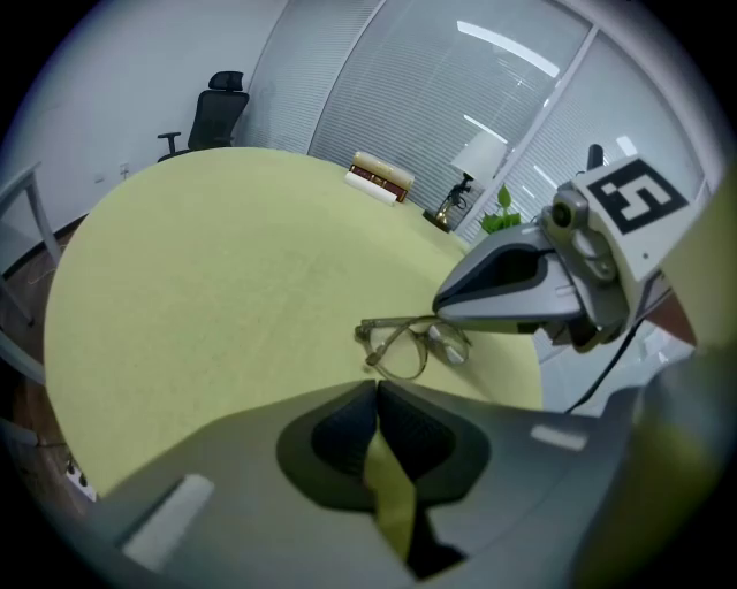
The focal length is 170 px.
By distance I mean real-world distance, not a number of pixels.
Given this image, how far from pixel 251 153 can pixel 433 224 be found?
25.34 inches

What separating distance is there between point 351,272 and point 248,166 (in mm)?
381

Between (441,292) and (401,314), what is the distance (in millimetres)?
53

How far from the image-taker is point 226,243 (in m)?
0.14

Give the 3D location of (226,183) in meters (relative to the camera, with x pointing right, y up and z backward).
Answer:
(-0.245, 0.185, -0.209)

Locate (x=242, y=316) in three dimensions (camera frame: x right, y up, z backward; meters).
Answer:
(-0.093, -0.017, -0.107)

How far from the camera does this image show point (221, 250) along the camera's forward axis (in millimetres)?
132

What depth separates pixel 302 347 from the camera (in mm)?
113

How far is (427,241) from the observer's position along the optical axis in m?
0.41

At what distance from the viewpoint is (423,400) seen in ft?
0.24

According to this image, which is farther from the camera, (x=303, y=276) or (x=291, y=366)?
(x=303, y=276)

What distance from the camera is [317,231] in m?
0.22

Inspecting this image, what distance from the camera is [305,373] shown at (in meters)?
0.10

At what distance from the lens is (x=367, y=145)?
806 millimetres

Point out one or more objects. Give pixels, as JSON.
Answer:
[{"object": "glasses", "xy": [409, 344]}]

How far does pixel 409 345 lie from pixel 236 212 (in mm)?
258

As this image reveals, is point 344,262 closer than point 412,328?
No

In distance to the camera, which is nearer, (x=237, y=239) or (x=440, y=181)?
(x=237, y=239)
